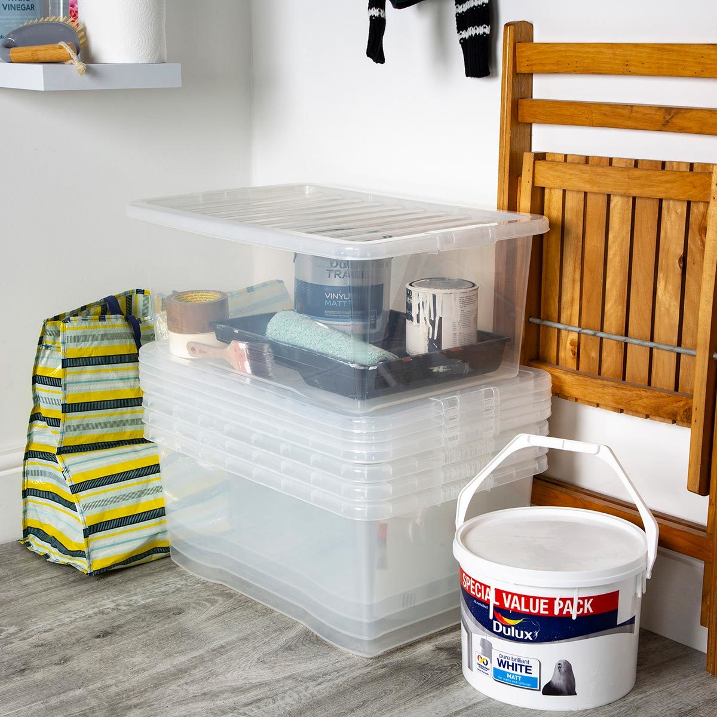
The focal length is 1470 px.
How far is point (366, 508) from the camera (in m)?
2.135
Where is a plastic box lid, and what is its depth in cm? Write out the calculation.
Location: (333, 221)
Edges: (126, 210), (545, 230)
Span in pixels = sqrt((545 - 126)^2 + (230 - 210)^2) = 419 px
True span: about 65.4 cm
Depth = focal length * true span / span in pixels = 1470 * 65.4 / 419 = 229.4 cm
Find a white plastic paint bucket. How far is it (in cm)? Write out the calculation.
Location: (552, 595)
Edges: (549, 709), (554, 438)
Span in pixels = sqrt((554 - 549)^2 + (709 - 438)^2) = 271 px
True span: about 38.0 cm
Depth = focal length * true span / span in pixels = 1470 * 38.0 / 271 = 206.1 cm
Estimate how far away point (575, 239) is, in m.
2.266
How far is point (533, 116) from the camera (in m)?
2.277
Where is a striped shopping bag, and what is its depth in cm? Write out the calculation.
Location: (92, 441)
Edges: (92, 573), (96, 302)
Span in pixels = sqrt((96 - 92)^2 + (573 - 302)^2) = 271 px
True span: about 46.2 cm
Depth = focal length * true span / span in pixels = 1470 * 46.2 / 271 = 250.6 cm
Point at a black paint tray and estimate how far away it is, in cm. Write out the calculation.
Location: (377, 373)
Edges: (216, 337), (496, 367)
Span in pixels = sqrt((496 - 216)^2 + (367 - 337)^2) = 282 px
True span: about 42.2 cm
Depth = focal length * true span / span in pixels = 1470 * 42.2 / 282 = 220.0 cm
